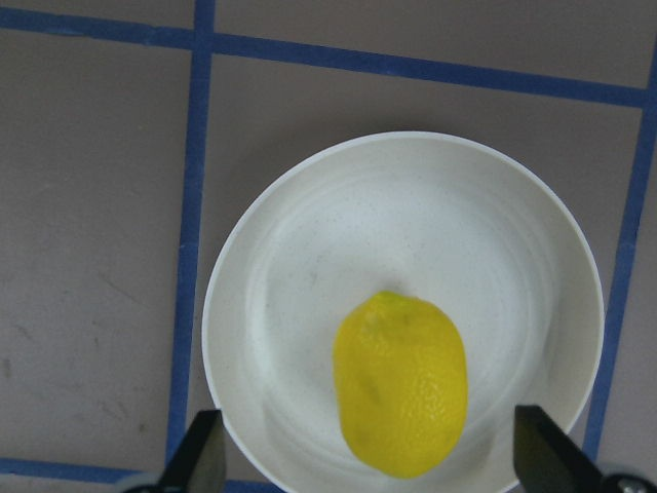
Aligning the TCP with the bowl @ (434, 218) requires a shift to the right.
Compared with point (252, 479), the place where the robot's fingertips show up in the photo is higher.
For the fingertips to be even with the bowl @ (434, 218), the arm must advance 96 millimeters.
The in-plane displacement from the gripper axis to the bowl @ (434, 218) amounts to 42 millimeters right and 62 millimeters up.
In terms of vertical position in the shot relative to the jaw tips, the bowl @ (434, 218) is further up.
